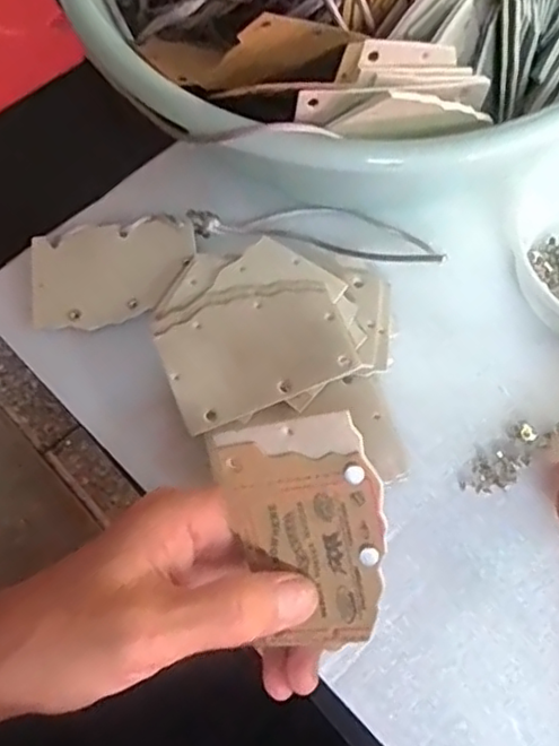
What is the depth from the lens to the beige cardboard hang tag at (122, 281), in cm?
35.5
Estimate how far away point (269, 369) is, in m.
0.32
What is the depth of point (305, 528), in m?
0.25
